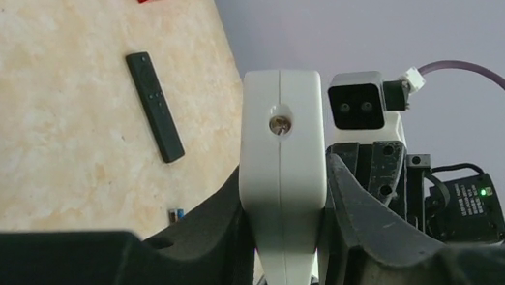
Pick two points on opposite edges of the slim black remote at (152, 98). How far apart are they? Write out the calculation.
True span ≈ 14.9 cm
Endpoints: (135, 53), (175, 159)
Span in pixels = √((175 - 135)² + (159 - 53)²) = 113 px
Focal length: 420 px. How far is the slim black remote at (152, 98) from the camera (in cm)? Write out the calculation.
Distance = focal length · true span / span in pixels = 420 · 14.9 / 113 = 55.4 cm
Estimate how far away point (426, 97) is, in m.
0.806
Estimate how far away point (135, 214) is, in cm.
48.2
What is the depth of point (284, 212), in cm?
10.2
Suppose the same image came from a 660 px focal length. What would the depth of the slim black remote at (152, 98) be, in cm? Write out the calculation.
Distance = focal length · true span / span in pixels = 660 · 14.9 / 113 = 87.0 cm
